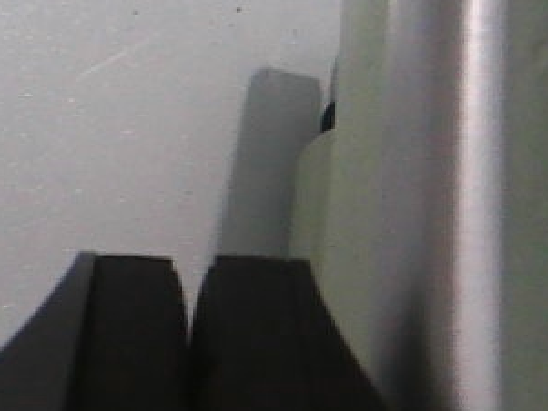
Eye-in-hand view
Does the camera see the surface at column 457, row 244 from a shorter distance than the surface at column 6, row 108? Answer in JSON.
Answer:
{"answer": true}
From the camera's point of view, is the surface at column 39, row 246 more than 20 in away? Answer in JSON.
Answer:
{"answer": false}
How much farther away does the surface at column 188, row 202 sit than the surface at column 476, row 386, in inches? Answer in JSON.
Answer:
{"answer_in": 8.0}
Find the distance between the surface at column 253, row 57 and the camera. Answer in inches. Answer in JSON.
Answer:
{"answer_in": 14.4}
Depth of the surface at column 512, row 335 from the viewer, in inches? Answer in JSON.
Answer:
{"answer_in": 7.6}
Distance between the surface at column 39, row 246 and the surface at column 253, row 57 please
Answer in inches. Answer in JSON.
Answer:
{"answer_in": 4.7}
